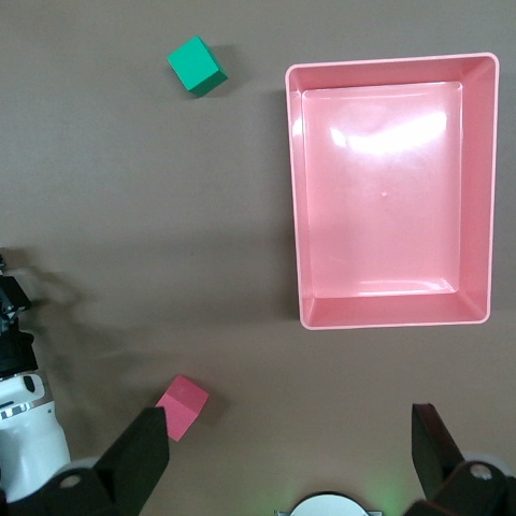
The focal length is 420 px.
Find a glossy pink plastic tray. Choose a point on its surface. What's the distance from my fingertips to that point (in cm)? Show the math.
Where the fingertips would meet: pixel (289, 411), depth ≈ 16.4 cm
Glossy pink plastic tray: pixel (392, 137), depth ≈ 57.6 cm
Ahead = object depth - fingertip depth = 57.6 - 16.4 = 41.2 cm
Right of the fingertips ≈ 11.6 cm
Down from the fingertips ≈ -23.0 cm
Straight-line distance = √(ahead² + right² + down²) = √(41.2² + 11.6² + (-23.0)²) = 48.6 cm
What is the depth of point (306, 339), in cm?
65.0
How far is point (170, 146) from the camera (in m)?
0.592
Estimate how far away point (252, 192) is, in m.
0.602
